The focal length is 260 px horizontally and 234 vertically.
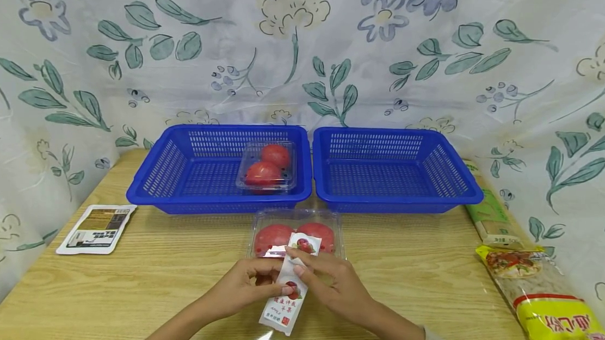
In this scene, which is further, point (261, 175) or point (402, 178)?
point (402, 178)

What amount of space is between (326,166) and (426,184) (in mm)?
265

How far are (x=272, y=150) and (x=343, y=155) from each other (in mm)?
203

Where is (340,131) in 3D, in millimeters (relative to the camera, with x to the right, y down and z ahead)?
(101, -115, 682)

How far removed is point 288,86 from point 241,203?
0.30 metres

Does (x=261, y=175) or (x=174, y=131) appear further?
(x=174, y=131)

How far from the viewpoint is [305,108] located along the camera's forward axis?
0.64 meters

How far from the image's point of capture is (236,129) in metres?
0.66

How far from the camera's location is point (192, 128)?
65.4 cm

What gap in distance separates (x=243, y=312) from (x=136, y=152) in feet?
1.84

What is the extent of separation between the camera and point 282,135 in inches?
26.70

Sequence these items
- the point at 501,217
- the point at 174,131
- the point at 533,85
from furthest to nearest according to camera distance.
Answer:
1. the point at 174,131
2. the point at 501,217
3. the point at 533,85

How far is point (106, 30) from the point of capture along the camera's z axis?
19.54 inches

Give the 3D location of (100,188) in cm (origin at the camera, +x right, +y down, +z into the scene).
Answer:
(-46.9, 4.7, 62.7)

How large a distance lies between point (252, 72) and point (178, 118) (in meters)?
0.24

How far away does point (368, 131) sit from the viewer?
0.69m

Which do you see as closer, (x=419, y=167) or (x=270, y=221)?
(x=270, y=221)

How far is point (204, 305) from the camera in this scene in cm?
33.6

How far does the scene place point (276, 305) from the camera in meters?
0.37

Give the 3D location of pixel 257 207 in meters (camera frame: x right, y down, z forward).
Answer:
(-0.088, 0.082, 0.516)

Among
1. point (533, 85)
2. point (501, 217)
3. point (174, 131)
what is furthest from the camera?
point (174, 131)

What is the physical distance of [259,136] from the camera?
2.217 ft

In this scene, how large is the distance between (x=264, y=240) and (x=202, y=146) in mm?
362
